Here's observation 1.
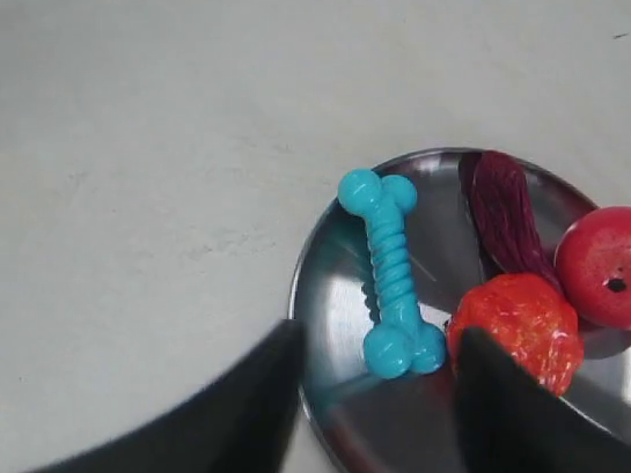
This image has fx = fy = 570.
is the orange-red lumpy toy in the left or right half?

right

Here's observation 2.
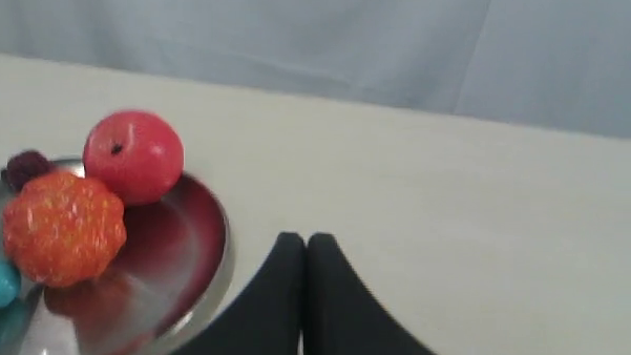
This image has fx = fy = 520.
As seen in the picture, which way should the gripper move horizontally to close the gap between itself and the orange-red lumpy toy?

left

